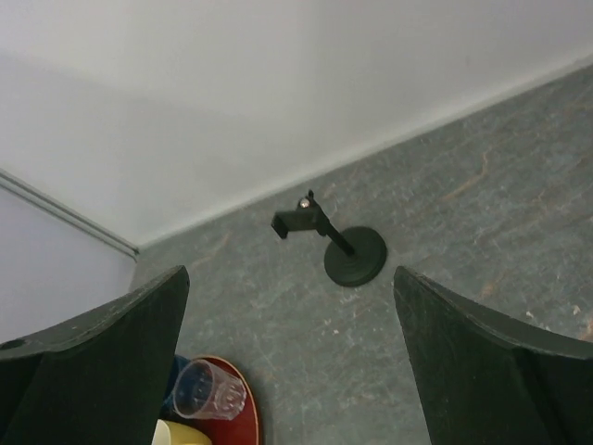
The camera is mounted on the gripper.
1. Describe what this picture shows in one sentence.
A gripper's two dark fingers are open above a grey surface with a small black stand near a white wall, and a red round tray or plate holding a clear glass and other items sits at the lower left.
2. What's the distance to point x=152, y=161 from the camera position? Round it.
Around 32 inches.
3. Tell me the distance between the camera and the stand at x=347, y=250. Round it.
Around 24 inches.
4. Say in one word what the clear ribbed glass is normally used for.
Drinking
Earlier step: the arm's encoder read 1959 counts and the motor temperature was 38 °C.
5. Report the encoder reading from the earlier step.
1959 counts
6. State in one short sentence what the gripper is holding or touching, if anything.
The gripper isn't holding or touching anything.
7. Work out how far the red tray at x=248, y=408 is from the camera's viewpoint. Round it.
Around 23 inches.
